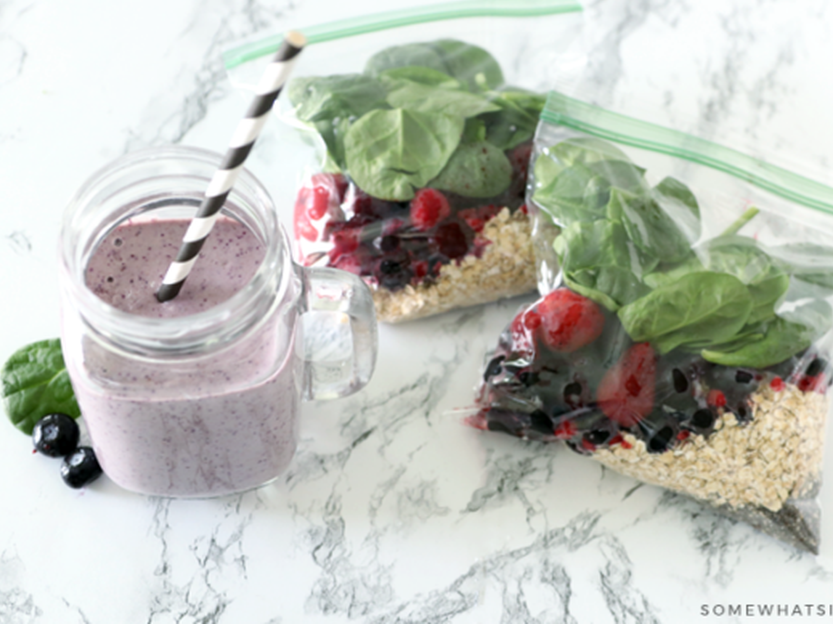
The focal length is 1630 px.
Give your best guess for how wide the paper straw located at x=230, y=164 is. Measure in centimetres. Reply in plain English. Probably around 0.7 centimeters.
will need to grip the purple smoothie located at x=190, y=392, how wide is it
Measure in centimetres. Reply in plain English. Close to 8.6 centimeters.
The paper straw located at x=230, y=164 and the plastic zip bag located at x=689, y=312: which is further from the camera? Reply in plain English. The plastic zip bag is the more distant one.
